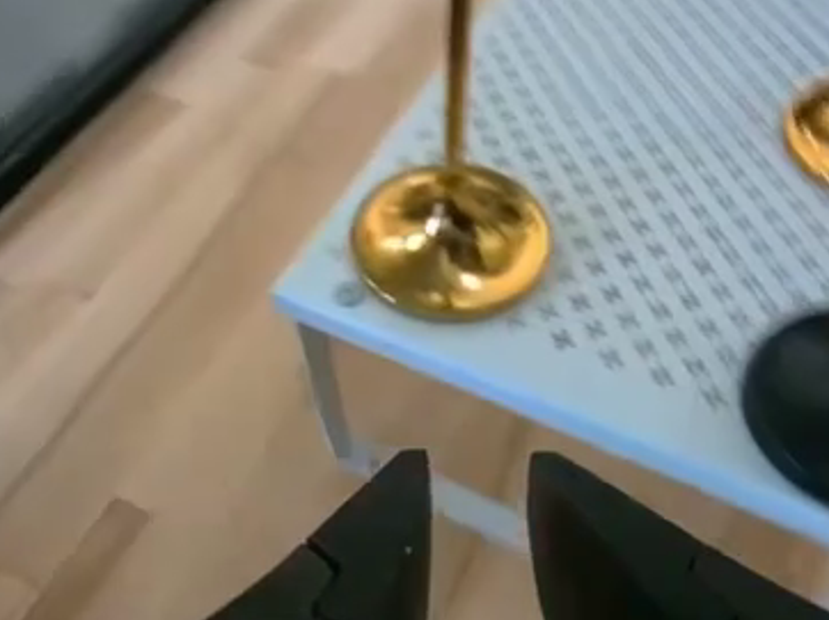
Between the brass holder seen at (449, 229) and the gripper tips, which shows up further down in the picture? the gripper tips
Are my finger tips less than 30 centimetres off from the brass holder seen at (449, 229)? yes
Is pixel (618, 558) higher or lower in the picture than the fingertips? lower
